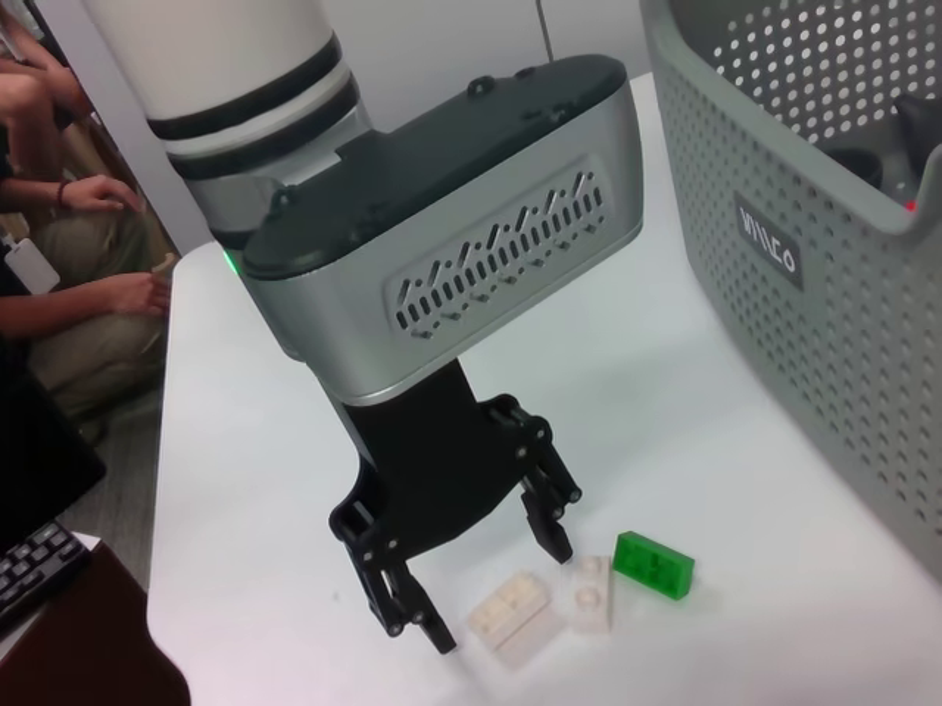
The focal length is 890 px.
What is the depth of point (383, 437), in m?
0.285
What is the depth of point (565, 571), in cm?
38.4
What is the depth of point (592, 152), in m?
0.238
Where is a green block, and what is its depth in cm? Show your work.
Location: (658, 567)
Endpoints: (616, 548), (691, 582)
Apparent span = sqrt((691 - 616)^2 + (582 - 548)^2) = 82 px
Actual span ≈ 3.3 cm
Distance from the camera = focal length * actual span / apparent span = 890 * 3.3 / 82 = 35.8 cm
